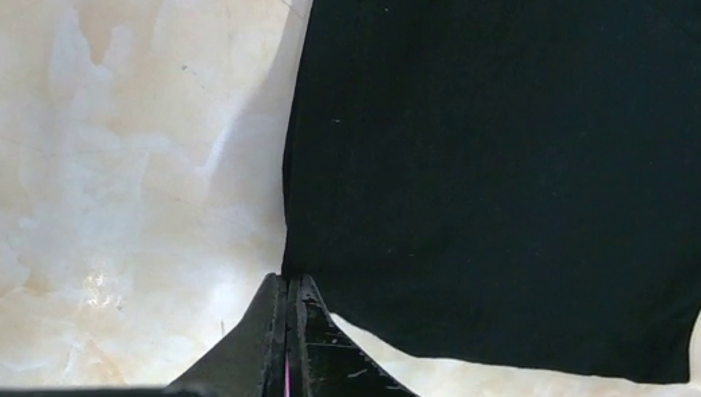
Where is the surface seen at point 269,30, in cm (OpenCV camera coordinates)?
(-2.2, -4.5, 15.6)

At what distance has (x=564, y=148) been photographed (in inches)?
7.57

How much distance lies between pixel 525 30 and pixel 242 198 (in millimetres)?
96

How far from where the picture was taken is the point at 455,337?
7.91 inches

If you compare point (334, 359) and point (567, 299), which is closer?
point (334, 359)

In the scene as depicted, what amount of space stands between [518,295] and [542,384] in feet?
0.147

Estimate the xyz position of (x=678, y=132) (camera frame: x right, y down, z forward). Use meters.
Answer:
(0.108, -0.022, 0.204)

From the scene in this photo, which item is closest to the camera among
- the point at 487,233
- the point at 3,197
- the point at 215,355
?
the point at 215,355

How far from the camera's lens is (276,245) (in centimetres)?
17.4

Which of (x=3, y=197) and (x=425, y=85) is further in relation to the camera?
(x=425, y=85)

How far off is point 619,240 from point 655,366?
6.2 cm

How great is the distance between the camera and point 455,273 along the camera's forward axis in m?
0.192

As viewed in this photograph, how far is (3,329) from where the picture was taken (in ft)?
0.506

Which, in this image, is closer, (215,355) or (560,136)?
(215,355)

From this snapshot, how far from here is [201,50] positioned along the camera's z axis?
0.151m

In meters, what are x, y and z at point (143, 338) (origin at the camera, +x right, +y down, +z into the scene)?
(-0.063, 0.042, 0.168)

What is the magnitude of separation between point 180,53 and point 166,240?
2.06 inches

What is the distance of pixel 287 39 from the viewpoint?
15.8cm

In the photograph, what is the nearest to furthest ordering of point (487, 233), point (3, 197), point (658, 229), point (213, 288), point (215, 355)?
1. point (215, 355)
2. point (3, 197)
3. point (213, 288)
4. point (487, 233)
5. point (658, 229)

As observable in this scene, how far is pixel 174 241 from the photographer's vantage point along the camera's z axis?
0.163 metres

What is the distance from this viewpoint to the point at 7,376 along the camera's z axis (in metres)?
0.158

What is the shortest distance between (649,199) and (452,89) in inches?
3.36

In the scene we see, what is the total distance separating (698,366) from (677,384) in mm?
11
